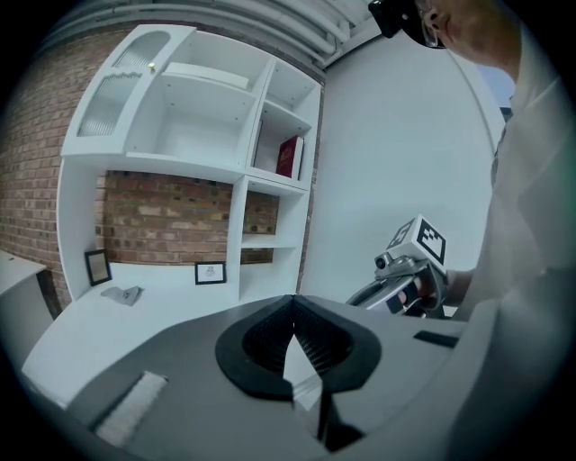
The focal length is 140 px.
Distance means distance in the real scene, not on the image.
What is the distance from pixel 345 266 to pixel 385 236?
12.26 inches

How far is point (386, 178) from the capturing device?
63.1cm

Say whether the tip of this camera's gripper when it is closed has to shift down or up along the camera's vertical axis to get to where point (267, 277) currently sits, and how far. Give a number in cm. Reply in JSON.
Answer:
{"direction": "down", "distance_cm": 22.7}

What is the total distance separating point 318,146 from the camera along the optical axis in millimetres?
1004

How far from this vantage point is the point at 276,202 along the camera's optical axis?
866mm

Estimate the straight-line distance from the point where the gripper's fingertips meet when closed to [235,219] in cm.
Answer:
47.6

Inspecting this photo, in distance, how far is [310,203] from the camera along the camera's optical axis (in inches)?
41.10

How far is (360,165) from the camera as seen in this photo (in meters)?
0.751

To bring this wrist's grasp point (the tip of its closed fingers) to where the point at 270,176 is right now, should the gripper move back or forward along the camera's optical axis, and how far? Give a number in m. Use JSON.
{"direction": "forward", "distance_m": 0.383}

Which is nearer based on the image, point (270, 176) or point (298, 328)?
point (298, 328)

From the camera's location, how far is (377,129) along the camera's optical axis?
640 mm

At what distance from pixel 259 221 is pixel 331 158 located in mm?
701

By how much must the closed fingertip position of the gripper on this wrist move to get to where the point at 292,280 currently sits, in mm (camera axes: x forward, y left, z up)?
(545, 1, -200)

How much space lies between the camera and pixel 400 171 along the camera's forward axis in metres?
0.566

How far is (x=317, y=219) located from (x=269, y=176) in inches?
24.24

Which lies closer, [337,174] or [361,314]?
[361,314]

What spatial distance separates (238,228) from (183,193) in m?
0.407

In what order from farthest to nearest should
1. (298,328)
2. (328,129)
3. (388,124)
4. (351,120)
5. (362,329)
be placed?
(328,129)
(351,120)
(388,124)
(298,328)
(362,329)

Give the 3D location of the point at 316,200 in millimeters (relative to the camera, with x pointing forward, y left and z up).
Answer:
(1038, -201, 231)

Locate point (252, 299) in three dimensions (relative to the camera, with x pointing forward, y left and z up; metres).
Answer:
(0.539, 0.165, -0.301)

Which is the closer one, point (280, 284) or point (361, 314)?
point (361, 314)

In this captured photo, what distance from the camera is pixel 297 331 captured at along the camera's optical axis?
0.317 ft

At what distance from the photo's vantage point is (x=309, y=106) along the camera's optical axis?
1.962ft

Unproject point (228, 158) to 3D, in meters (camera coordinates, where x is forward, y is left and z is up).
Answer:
(0.595, 0.310, 0.357)

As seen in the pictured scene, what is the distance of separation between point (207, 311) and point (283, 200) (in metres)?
0.641

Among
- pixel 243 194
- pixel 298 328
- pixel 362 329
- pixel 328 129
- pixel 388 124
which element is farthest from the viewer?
pixel 328 129

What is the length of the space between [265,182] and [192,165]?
262 millimetres
